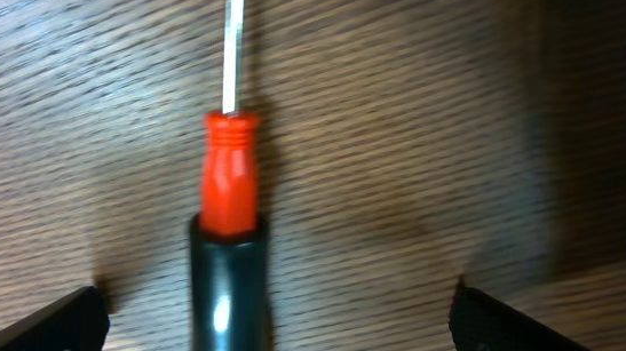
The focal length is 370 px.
gripper move toward the black handle at [227, 260] (millimetres) ... left by 10; up by 23; back by 10
in-plane offset from the tool axis to the screwdriver at [229, 229] (millimetres) ... left by 10; up by 29
